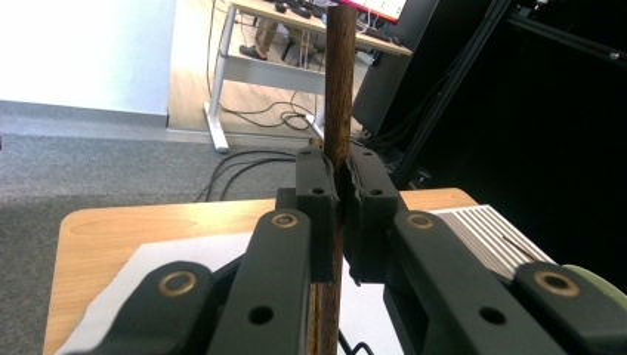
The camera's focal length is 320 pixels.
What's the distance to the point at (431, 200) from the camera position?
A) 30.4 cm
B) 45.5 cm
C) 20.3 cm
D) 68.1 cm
D) 68.1 cm
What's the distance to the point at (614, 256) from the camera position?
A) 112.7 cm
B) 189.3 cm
A) 112.7 cm
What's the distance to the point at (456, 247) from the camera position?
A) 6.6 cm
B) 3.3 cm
A) 6.6 cm
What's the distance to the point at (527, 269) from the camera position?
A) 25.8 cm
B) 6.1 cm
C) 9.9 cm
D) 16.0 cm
B) 6.1 cm
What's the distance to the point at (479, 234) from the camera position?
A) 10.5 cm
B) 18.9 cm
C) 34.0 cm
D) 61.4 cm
D) 61.4 cm
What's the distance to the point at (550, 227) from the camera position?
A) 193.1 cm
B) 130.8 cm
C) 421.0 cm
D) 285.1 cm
B) 130.8 cm
